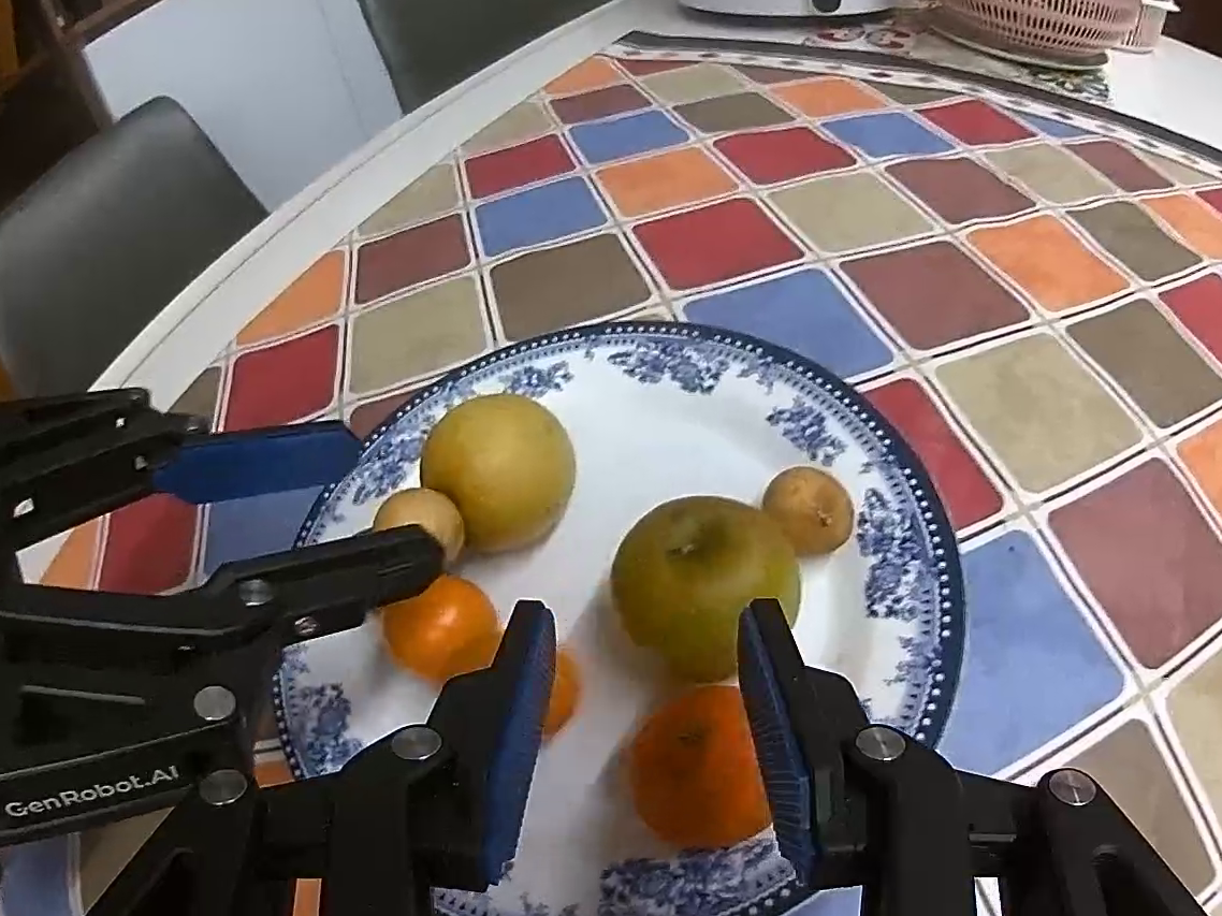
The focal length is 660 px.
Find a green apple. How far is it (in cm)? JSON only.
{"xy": [686, 571], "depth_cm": 15.3}
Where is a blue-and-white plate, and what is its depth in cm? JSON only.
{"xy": [668, 411], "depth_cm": 23.8}
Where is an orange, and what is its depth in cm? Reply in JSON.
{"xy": [698, 789], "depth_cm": 13.1}
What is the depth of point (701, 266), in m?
0.301
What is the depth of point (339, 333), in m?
0.312
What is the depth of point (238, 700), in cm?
8.8
